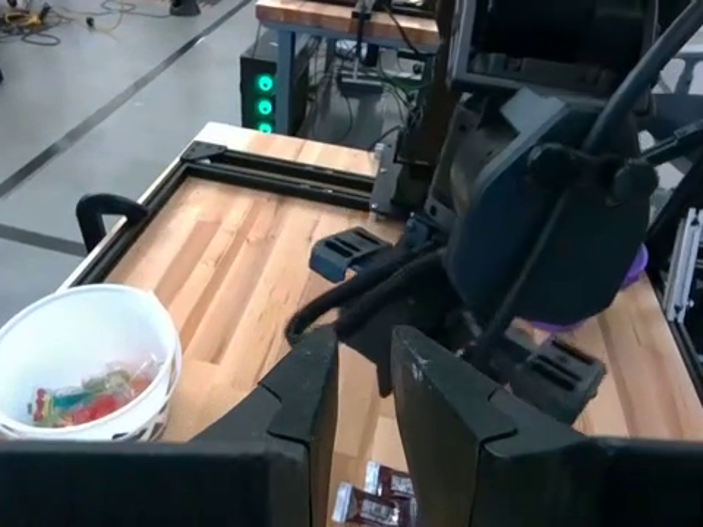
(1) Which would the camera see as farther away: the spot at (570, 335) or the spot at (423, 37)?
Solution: As for the spot at (570, 335) and the spot at (423, 37), the farther away is the spot at (423, 37).
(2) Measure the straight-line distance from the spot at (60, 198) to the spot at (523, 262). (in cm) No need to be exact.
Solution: A straight line from the spot at (60, 198) to the spot at (523, 262) would be 235 centimeters long.
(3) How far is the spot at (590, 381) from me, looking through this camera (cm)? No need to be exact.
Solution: In this image, the depth of the spot at (590, 381) is roughly 24 centimeters.
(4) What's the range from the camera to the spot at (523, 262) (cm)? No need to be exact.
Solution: The distance from the camera to the spot at (523, 262) is 17 centimeters.
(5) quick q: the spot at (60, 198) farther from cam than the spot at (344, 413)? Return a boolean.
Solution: True
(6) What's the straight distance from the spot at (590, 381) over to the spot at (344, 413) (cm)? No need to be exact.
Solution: Taking depth into account, the spot at (590, 381) and the spot at (344, 413) are 30 centimeters apart.
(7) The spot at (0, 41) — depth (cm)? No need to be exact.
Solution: The depth at the spot at (0, 41) is 324 centimeters.
